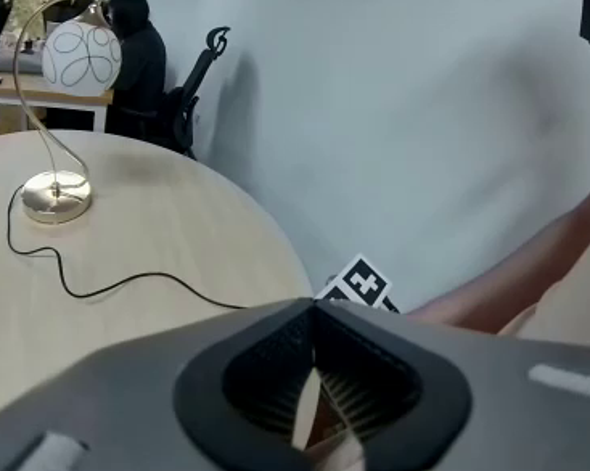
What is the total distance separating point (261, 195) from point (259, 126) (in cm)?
36.5

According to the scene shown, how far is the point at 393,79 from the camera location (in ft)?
2.050

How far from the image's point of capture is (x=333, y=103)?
809mm

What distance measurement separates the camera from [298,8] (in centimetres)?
85.3

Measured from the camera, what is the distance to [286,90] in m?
0.985

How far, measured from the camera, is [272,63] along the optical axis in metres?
1.038

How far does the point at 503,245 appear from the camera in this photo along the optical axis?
1.626 ft

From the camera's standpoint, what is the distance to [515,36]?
342 millimetres

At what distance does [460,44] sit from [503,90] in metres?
0.187

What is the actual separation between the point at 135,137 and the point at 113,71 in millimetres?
1069

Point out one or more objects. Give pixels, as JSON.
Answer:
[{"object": "lamp", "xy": [82, 53]}]

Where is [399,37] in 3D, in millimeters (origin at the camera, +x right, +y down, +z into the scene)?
(336, -619, 570)

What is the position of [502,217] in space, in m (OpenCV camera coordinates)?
(0.511, -0.021, 0.489)

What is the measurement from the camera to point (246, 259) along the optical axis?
0.531 m

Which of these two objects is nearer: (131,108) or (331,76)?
(331,76)

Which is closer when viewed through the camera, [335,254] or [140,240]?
[140,240]

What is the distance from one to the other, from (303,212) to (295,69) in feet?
2.146
